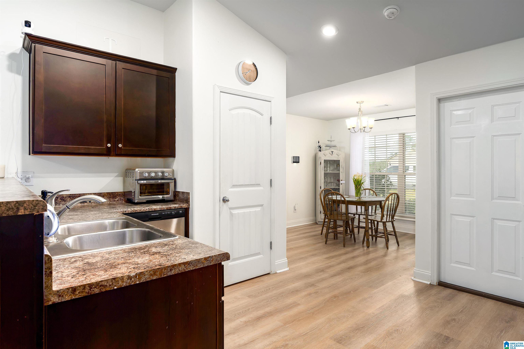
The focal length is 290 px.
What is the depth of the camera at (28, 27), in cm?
227.1
